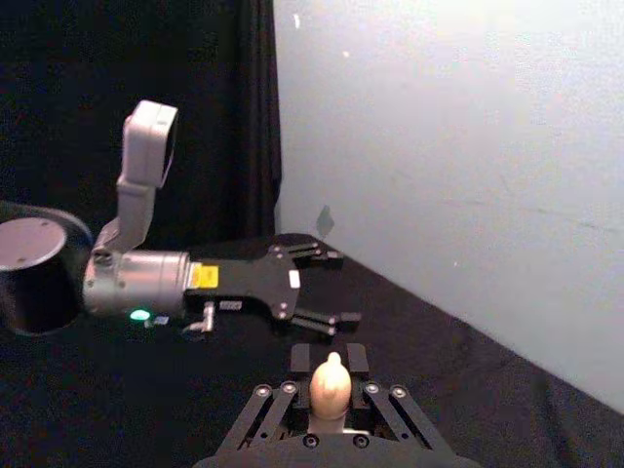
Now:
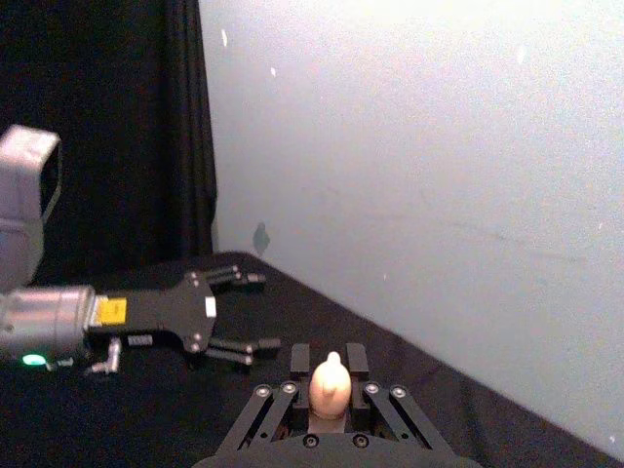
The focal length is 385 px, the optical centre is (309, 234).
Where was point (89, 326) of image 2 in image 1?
[186, 288]
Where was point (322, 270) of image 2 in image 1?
[387, 255]
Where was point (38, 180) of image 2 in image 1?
[164, 148]
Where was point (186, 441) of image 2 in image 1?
hidden
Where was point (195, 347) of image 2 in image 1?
[282, 315]
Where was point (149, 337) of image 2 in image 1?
[239, 303]
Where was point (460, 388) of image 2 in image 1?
[536, 380]
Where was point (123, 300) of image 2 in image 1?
[215, 267]
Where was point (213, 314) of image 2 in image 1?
[297, 286]
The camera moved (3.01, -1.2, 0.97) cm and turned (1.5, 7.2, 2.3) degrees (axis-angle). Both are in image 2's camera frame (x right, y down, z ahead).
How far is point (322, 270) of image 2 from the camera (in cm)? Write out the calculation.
Same point in image 1: (387, 255)
Lens distortion: small
Without the rotation = (387, 255) rotated by (-1.5, -7.2, -2.3) degrees = (339, 263)
Parallax in x = 339 - 322 = 17 px
Pixels from centre = 339 - 309 = 30 px
Depth = (focal length * move right - pixels from centre * move ahead) / parallax = (385 * 3.01 - 30 * 0.97) / 17 = (1158.85 - 29.1) / 17 = 1129.75 / 17 = 66.5 cm
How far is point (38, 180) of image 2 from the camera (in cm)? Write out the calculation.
Same point in image 1: (164, 148)
Lens distortion: small
Without the rotation = (164, 148) rotated by (-1.5, -7.2, -2.3) degrees = (103, 161)
Parallax in x = 103 - 38 = 65 px
Pixels from centre = 103 - 309 = -206 px
Depth = (focal length * move right - pixels from centre * move ahead) / parallax = (385 * 3.01 - (-206) * 0.97) / 65 = (1158.85 - (-199.82)) / 65 = 1358.67 / 65 = 20.9 cm
